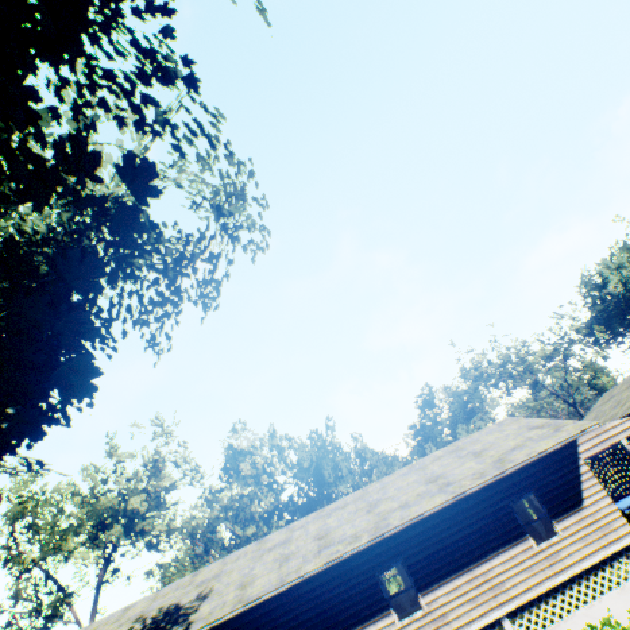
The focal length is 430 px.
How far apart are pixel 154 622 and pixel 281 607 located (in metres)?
4.74

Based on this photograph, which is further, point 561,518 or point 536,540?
point 536,540

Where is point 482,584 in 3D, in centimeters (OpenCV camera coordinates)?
(529, 854, 1275)

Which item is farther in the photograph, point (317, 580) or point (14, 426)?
point (317, 580)

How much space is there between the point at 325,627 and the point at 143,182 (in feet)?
44.1

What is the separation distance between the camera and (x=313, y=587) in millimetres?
13396

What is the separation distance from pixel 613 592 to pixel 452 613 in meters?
4.99

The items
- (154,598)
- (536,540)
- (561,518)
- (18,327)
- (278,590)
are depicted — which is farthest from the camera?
(536,540)

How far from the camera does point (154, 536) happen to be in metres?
50.5

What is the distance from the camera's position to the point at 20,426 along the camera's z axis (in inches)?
263

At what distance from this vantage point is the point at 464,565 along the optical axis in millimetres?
13077

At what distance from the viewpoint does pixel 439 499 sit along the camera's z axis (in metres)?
13.3

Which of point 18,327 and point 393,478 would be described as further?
point 393,478

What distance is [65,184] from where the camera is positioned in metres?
5.76

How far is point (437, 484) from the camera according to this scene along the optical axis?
48.6 feet

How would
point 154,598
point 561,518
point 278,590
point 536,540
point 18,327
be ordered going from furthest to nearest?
point 536,540 > point 154,598 > point 561,518 > point 278,590 > point 18,327

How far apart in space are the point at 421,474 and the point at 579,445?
19.6ft

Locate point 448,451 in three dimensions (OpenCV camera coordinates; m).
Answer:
(6.08, 6.23, 18.80)

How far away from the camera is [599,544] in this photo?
42.1 ft

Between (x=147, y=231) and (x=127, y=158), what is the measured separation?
1146 millimetres

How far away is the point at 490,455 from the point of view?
15.3 meters

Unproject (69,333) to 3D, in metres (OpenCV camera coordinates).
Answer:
(-3.69, 0.33, 6.80)

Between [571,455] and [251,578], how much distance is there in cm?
1185
